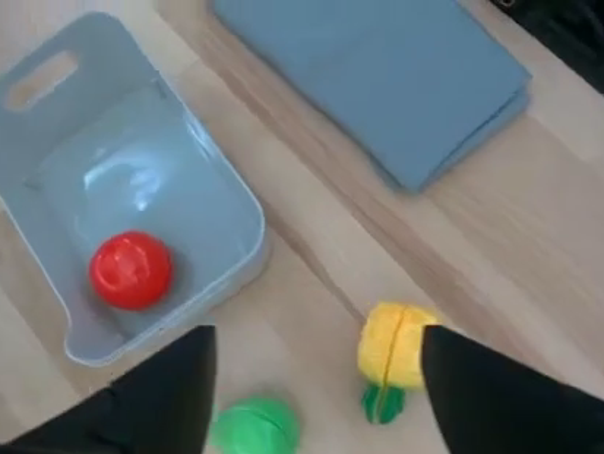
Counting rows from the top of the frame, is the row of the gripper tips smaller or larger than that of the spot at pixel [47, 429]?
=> smaller
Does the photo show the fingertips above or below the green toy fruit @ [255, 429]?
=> above
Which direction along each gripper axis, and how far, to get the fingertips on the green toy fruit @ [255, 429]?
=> left by 2.5 cm, then down by 12.8 cm, then forward by 13.2 cm
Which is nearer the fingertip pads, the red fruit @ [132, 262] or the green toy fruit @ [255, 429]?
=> green toy fruit
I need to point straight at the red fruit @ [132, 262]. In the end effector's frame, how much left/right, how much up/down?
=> left by 10.6 cm, then down by 4.5 cm
